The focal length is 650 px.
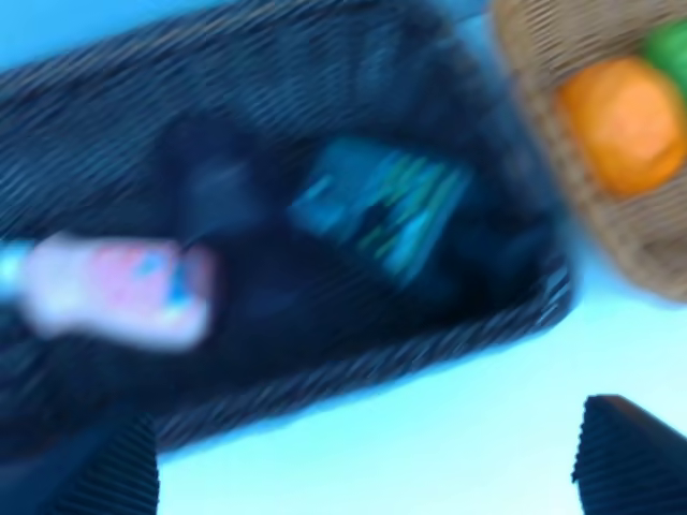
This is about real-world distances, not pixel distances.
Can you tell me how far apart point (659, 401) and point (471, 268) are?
0.503ft

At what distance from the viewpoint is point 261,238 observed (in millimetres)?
363

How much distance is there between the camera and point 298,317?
37.5 cm

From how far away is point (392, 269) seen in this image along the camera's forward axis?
339 mm

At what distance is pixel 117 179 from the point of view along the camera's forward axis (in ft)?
1.258

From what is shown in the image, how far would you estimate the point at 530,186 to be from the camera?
32.1cm

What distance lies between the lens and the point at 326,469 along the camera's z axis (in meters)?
0.375

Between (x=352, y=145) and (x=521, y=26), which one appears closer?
(x=352, y=145)

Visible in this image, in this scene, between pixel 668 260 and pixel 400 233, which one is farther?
pixel 668 260

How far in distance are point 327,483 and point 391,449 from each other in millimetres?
41

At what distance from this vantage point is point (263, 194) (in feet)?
1.201

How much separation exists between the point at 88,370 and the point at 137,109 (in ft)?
0.485

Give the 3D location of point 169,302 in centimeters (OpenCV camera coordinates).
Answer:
(-8.9, 2.5, 34.0)

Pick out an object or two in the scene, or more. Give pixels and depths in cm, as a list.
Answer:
- pink bottle (119, 293): 34.1 cm

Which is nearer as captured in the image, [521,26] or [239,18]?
[239,18]

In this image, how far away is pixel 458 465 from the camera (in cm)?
37.6

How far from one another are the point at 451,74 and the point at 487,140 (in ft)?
0.134

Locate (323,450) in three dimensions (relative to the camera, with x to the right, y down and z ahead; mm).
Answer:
(-10, 113, 377)
